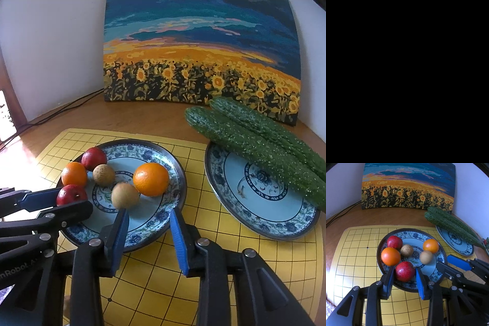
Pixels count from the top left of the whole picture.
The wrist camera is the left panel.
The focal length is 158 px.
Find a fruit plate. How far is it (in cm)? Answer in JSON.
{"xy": [176, 176], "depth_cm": 16.7}
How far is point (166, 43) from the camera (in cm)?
26.1
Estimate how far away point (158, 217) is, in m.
0.142
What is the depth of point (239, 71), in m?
0.246
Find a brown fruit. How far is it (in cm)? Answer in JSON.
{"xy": [125, 196], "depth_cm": 14.0}
